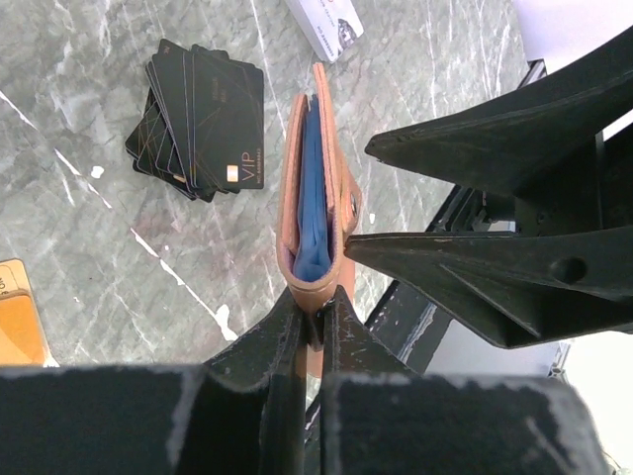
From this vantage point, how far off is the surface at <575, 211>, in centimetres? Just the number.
16.1
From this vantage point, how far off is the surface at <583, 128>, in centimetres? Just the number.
14.9
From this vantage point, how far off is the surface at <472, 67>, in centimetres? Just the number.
52.4
